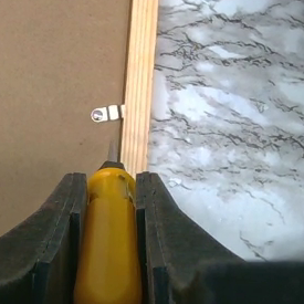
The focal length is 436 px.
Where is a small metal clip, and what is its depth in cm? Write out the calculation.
Position in the image: (109, 114)
Edges: (91, 115), (122, 111)
Apparent size = √((122 - 91)² + (115 - 111)²) = 31 px
Physical size ≈ 1.9 cm
Depth = focal length × physical size / apparent size = 436 × 1.9 / 31 = 26.7 cm
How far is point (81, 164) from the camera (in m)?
0.252
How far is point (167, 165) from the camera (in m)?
0.255
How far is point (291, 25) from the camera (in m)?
0.264
